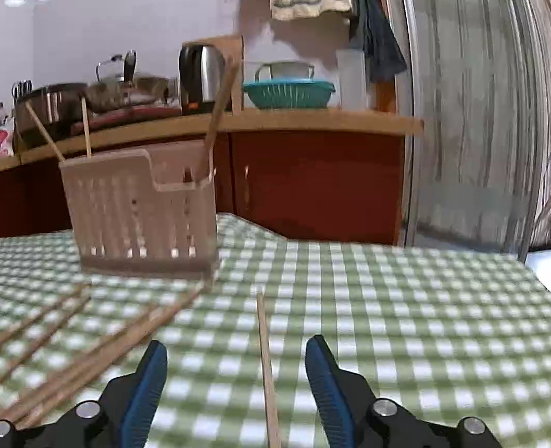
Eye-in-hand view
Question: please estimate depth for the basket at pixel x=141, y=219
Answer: roughly 0.319 m

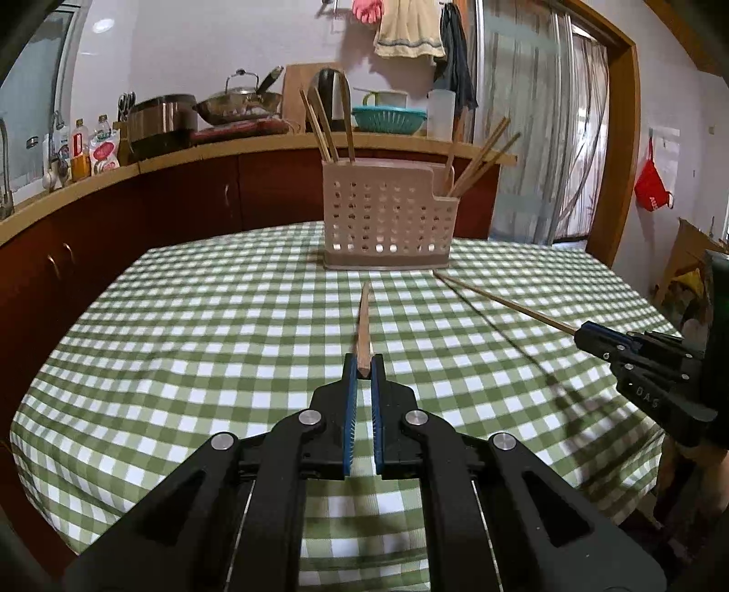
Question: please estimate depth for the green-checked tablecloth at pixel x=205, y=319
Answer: roughly 0.277 m

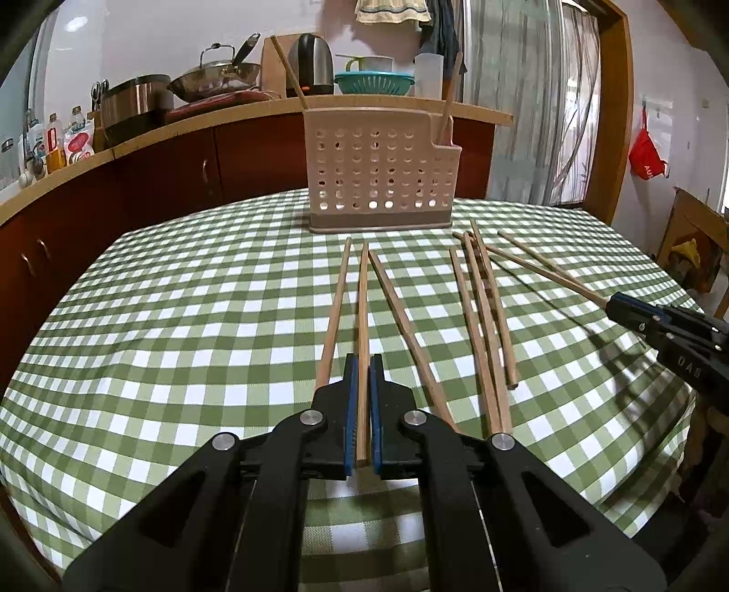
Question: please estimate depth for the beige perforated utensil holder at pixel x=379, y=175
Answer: roughly 0.291 m

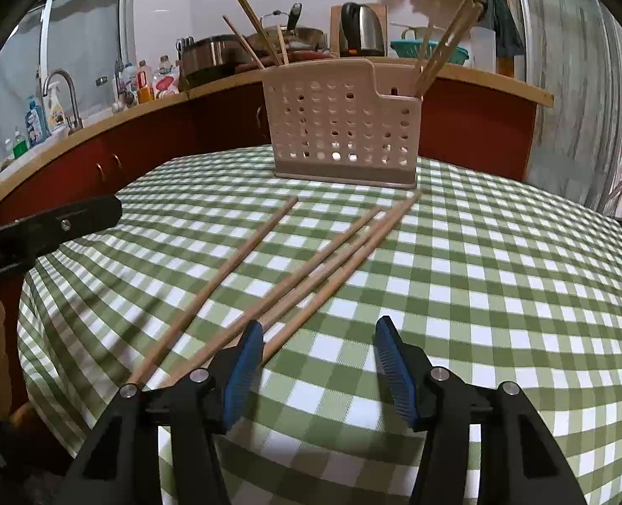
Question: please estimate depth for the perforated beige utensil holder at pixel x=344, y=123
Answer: roughly 0.249 m

